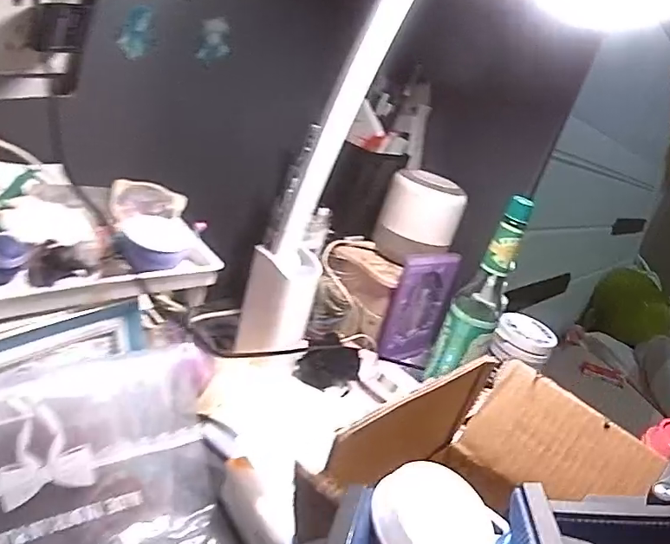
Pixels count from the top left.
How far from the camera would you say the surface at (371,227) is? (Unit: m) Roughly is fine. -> Somewhere near 0.63 m.
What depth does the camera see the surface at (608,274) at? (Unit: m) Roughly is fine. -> 1.47 m.
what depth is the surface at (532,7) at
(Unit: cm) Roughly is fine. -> 54 cm from the camera.
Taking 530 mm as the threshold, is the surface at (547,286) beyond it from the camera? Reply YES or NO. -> YES
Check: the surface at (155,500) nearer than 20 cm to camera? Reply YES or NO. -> NO
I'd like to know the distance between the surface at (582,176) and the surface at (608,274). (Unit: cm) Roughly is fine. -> They're about 60 cm apart.
